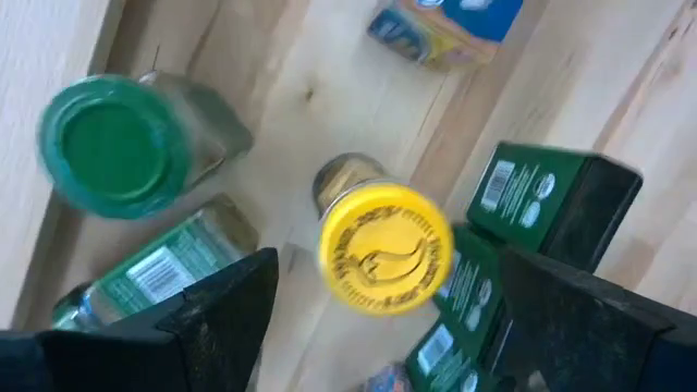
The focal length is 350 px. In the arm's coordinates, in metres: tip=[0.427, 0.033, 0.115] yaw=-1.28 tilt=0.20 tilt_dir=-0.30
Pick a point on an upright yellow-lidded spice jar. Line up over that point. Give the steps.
Upright yellow-lidded spice jar: at (383, 249)
Going straight down, the gripper lands at: (371, 239)
Error right in the picture ≈ 0.005 m
Error up in the picture ≈ -0.005 m
Picture right, in the arm's axes = (cos(yaw), sin(yaw)) = (cos(-1.28), sin(-1.28)) = (0.287, -0.958)
Picture up, in the arm's axes = (-sin(yaw), cos(yaw)) = (0.958, 0.287)
Move = error right × picture right + error up × picture up = 0.005 × (0.287, -0.958) + (-0.005) × (0.958, 0.287) = (-0.003, -0.006) m
New position = tip + move = (0.427, 0.033) + (-0.003, -0.006) = (0.424, 0.027) m
Length of the move = √((-0.003)² + (-0.006)²) = 0.007 m
Lined up to begin with (within 0.02 m)? 0.007 < 0.02, so yes
